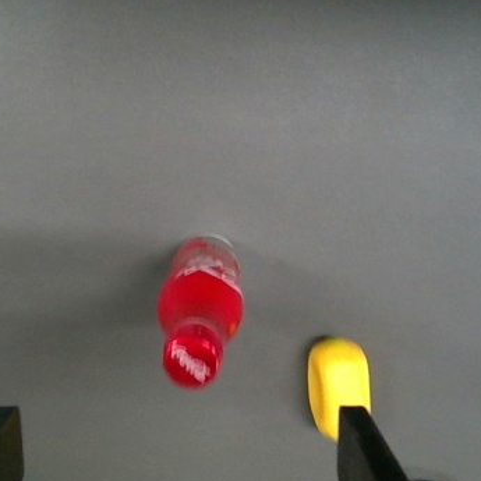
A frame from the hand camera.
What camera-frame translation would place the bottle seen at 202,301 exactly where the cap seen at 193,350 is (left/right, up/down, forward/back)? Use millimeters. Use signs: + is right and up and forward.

(-4, -18, -37)

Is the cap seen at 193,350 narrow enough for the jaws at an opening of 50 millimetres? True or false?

True

